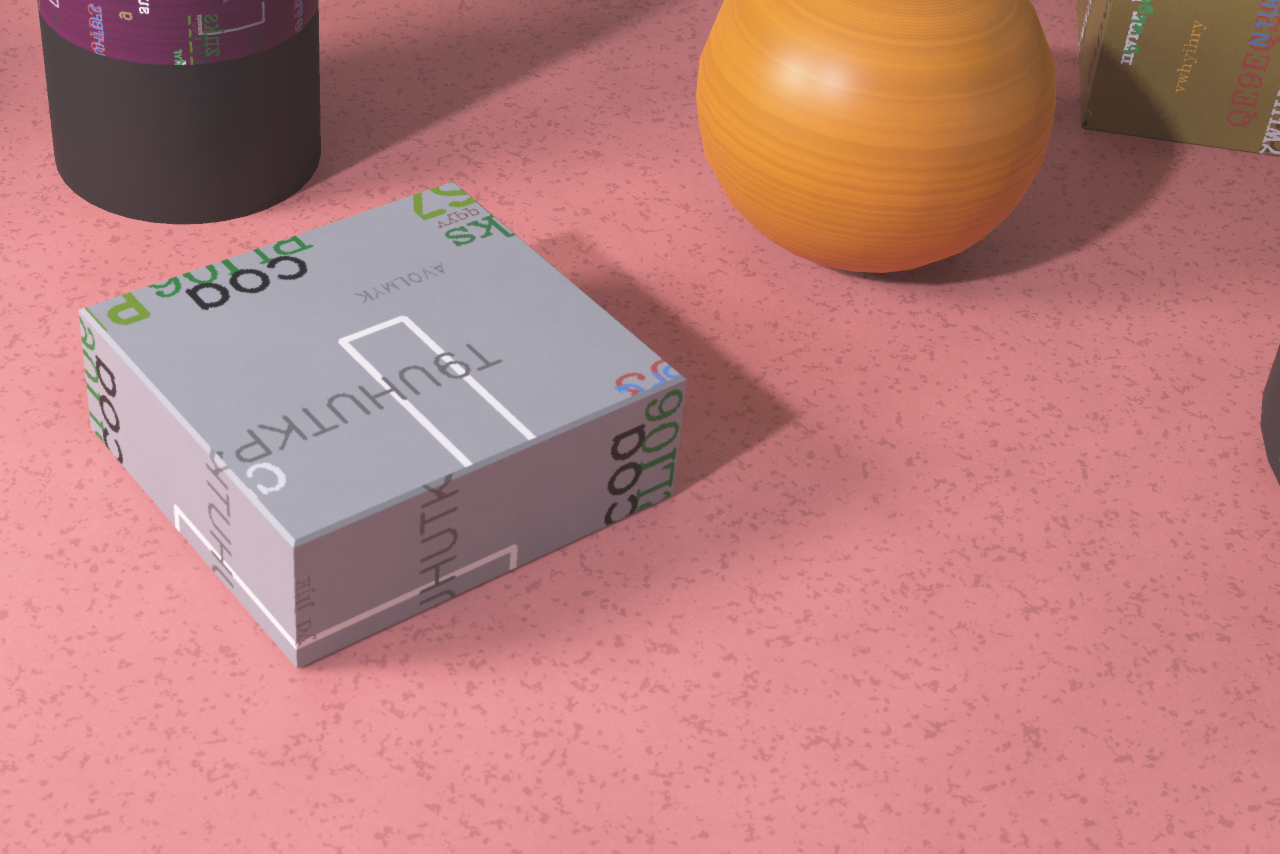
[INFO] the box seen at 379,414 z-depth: 382 millimetres
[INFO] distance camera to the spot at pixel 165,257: 463 millimetres
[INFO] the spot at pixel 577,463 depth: 391 millimetres
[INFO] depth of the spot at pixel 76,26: 447 millimetres
